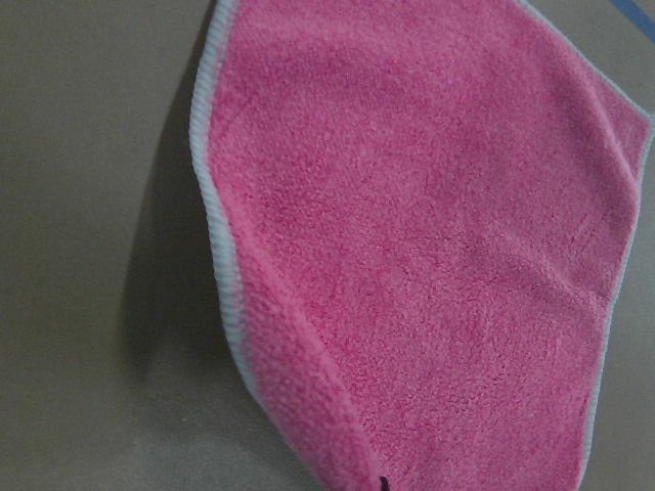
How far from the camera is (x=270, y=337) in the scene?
0.482 feet

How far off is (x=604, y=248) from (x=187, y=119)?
0.722 feet

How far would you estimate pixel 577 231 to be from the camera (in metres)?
0.240

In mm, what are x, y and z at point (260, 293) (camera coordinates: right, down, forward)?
(-21, 14, 148)

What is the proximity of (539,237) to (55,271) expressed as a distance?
203 millimetres

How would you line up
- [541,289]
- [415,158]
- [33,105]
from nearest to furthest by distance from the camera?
[33,105]
[415,158]
[541,289]

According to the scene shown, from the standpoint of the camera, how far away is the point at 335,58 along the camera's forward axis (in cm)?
16.7

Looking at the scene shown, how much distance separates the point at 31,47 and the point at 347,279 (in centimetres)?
12.1

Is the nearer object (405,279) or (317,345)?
(317,345)

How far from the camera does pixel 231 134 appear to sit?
0.509 ft

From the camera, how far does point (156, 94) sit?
0.145 meters

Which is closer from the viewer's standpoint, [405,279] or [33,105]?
[33,105]

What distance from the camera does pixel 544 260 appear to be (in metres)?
0.228

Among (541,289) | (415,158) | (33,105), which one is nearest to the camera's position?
(33,105)

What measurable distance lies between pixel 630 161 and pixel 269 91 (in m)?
0.208

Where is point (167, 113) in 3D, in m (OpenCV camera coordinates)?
(-0.049, -0.041, 0.147)

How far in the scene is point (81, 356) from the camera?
0.462 ft

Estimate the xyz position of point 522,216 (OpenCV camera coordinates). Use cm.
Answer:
(9.1, -1.5, 22.2)

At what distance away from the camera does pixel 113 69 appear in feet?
0.456

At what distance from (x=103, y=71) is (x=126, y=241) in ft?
0.165

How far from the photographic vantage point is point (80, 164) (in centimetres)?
13.7

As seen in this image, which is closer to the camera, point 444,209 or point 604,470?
point 444,209

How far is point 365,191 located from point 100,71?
0.096 metres
